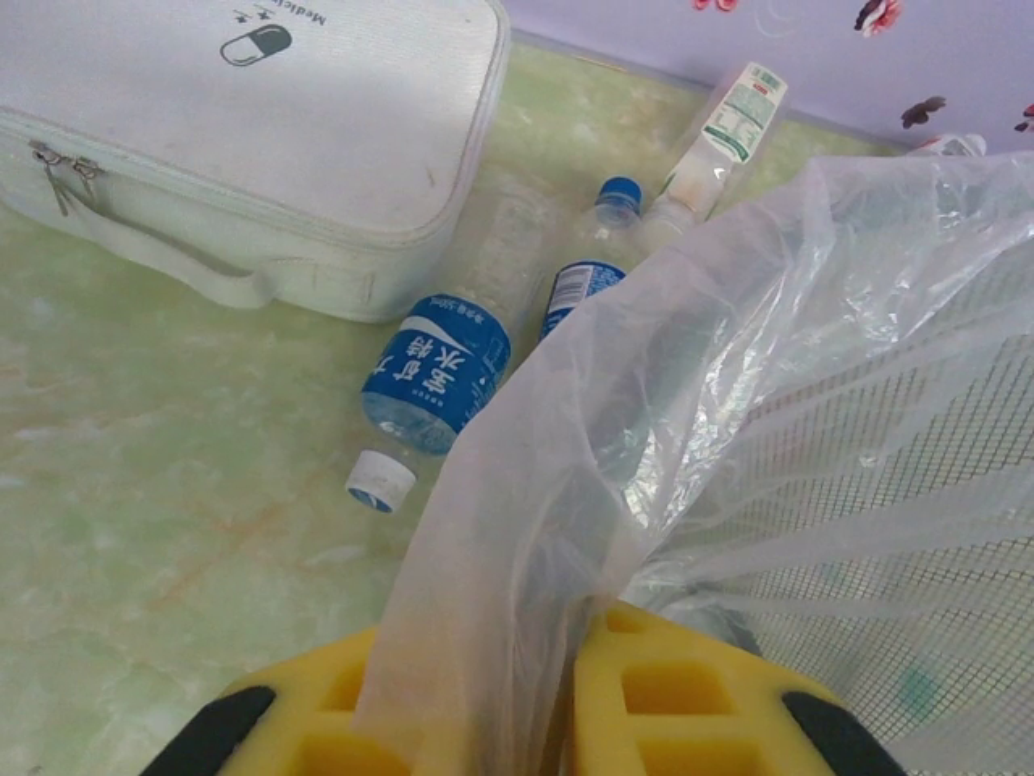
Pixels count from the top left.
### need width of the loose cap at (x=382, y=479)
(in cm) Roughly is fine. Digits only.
3

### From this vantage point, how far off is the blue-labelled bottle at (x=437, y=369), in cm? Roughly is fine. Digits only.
32

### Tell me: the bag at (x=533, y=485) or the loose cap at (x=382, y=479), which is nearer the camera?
bag

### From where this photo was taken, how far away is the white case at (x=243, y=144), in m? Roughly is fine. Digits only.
0.31

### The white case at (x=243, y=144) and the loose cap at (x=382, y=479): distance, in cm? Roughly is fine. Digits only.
18

